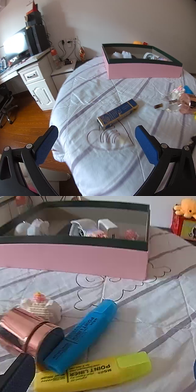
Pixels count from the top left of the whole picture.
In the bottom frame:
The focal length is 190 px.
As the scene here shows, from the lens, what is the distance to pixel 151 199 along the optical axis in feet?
3.940

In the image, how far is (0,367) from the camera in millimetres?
164

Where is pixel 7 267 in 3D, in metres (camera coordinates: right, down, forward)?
(-0.165, -0.049, 0.315)

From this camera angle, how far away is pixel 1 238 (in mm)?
283

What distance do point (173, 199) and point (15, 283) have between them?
128.9 cm

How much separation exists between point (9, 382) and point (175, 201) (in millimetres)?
1431

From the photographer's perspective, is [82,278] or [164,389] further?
[82,278]

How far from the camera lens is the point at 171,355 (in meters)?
0.167

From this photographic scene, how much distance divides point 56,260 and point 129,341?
168 millimetres

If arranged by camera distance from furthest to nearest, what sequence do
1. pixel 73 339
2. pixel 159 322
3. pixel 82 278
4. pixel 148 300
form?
1. pixel 82 278
2. pixel 148 300
3. pixel 159 322
4. pixel 73 339

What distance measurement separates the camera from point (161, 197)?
117.5 cm

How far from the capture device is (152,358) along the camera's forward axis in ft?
0.547

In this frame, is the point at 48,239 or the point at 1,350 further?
the point at 48,239

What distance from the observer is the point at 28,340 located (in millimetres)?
147

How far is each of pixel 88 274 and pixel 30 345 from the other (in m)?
0.160

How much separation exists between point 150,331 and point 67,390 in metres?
0.104

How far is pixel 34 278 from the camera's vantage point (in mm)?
282

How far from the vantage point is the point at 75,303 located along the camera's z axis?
9.21 inches

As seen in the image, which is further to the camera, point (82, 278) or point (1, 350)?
point (82, 278)

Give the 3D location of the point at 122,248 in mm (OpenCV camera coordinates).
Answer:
(32, -61, 245)

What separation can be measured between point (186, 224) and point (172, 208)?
9.10 inches

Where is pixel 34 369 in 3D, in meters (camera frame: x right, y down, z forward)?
(-0.039, 0.045, 0.105)

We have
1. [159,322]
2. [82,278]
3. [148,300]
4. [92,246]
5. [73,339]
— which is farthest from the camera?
[82,278]
